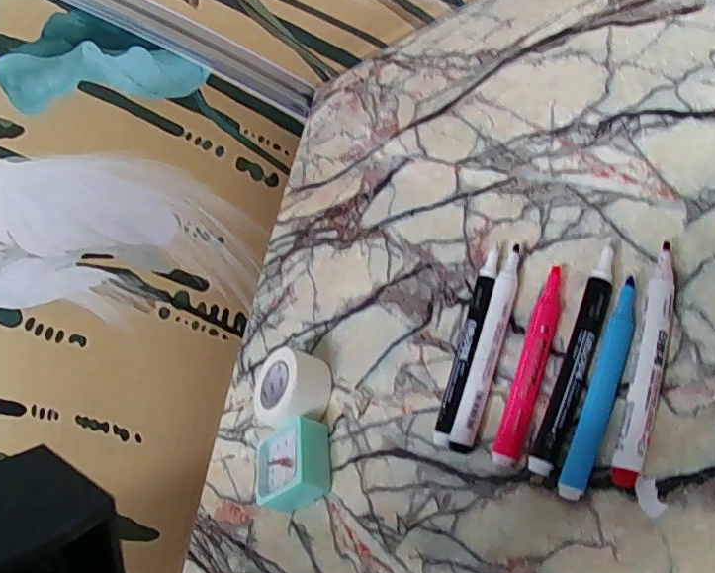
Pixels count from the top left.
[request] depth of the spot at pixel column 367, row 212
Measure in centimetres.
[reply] 60.1 centimetres
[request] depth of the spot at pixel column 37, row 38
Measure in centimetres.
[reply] 68.4 centimetres
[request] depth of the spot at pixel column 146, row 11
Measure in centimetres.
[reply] 74.3 centimetres
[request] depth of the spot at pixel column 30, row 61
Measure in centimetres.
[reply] 67.8 centimetres
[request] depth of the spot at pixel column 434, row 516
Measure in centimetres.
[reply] 39.9 centimetres
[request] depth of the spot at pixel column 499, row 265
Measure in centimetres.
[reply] 43.9 centimetres
